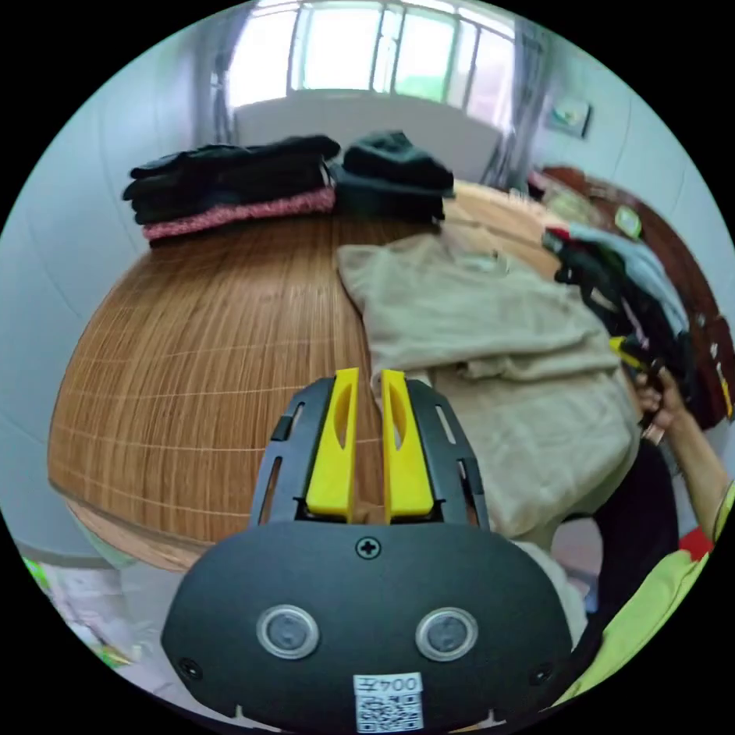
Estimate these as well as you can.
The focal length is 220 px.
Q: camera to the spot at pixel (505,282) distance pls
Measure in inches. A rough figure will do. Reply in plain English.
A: From the viewpoint of this photo, the spot at pixel (505,282) is 18 in away.
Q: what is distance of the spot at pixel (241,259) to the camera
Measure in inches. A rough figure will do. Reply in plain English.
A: From where the picture was taken, the spot at pixel (241,259) is about 17 in away.
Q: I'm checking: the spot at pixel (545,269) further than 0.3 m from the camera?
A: yep
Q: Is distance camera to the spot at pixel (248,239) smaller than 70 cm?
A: yep
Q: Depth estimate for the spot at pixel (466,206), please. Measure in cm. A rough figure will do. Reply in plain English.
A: The estimated depth of the spot at pixel (466,206) from the camera is 84 cm.
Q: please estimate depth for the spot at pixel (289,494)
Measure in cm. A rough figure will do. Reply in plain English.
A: The camera is separated from the spot at pixel (289,494) by 6 cm.
